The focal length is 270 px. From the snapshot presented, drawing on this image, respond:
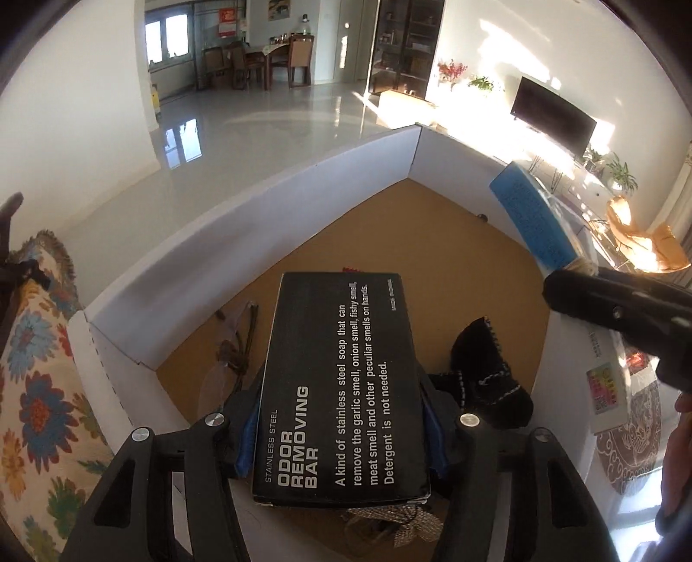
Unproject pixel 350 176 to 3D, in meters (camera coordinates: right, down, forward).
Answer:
(0.013, -0.144, 0.284)

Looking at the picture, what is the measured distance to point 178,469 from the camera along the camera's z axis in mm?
61

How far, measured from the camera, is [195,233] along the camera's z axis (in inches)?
6.34

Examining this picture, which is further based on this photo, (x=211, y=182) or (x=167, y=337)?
(x=211, y=182)

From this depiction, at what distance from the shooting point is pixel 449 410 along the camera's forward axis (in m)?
0.082

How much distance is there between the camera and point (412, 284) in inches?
10.66

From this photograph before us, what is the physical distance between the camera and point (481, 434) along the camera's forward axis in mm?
65

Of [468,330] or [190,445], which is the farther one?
[468,330]

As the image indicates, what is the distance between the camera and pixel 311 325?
11.0cm

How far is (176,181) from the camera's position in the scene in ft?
5.316

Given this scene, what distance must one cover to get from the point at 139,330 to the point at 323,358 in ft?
0.493

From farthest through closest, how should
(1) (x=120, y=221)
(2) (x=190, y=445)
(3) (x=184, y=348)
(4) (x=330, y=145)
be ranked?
(4) (x=330, y=145) → (1) (x=120, y=221) → (3) (x=184, y=348) → (2) (x=190, y=445)

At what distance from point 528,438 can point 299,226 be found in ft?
0.845

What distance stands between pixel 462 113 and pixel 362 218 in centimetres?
309.5

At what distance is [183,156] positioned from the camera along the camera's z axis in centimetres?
182.9

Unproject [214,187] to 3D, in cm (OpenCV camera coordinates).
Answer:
(-85.7, -78.7, 157.8)

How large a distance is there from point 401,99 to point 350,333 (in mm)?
3336
